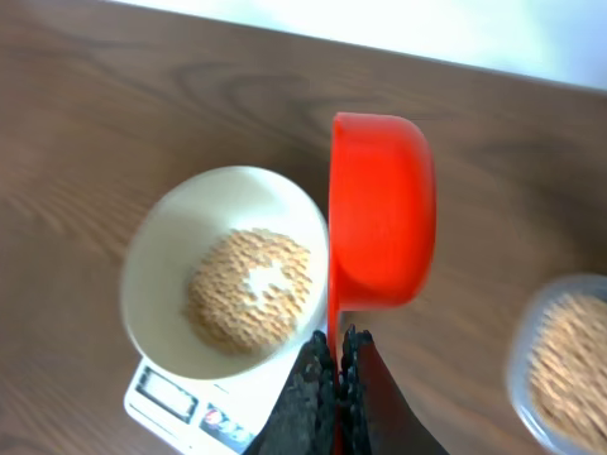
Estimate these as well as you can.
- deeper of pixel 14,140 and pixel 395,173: pixel 14,140
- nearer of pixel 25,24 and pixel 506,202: pixel 506,202
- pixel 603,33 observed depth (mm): 335
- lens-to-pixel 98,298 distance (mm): 456
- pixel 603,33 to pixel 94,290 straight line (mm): 556
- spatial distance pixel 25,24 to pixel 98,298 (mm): 553
